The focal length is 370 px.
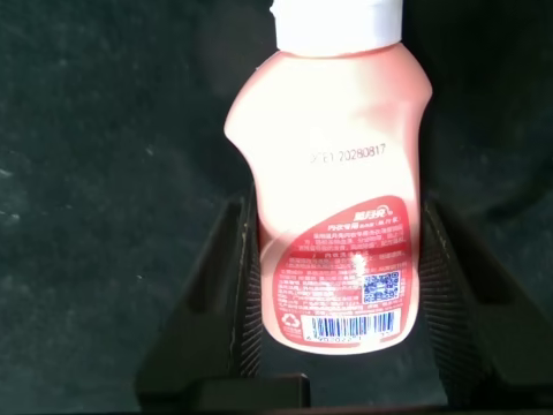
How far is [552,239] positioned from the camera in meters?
0.123

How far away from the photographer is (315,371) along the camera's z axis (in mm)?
159

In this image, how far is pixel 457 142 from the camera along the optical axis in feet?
0.344

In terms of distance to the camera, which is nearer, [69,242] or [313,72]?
[313,72]

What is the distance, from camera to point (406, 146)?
3.47 inches

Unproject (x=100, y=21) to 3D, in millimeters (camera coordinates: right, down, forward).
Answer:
(-41, -43, 89)

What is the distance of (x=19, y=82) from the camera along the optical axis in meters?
0.096

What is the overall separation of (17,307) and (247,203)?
0.094m

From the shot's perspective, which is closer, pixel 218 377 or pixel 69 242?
pixel 218 377

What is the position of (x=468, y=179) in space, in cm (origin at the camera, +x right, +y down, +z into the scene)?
(5.9, -0.9, 11.1)

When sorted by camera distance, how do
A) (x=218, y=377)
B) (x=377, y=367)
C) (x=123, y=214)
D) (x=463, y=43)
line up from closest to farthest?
(x=218, y=377) → (x=463, y=43) → (x=123, y=214) → (x=377, y=367)

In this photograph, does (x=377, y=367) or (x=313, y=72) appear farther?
(x=377, y=367)

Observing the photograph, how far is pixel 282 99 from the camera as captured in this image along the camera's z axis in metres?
0.084

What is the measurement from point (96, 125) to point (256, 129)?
0.045 metres

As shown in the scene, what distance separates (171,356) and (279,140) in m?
0.051

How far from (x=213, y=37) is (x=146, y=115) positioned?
27 millimetres

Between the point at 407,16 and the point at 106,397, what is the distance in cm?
18.1

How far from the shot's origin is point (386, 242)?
94 mm

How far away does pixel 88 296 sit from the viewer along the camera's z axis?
0.438ft

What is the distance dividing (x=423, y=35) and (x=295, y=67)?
1.39 inches

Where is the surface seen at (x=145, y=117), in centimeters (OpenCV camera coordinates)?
(-3.4, -2.4, 10.0)

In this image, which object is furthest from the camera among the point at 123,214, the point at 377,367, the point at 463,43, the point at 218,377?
the point at 377,367

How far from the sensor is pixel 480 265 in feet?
0.279
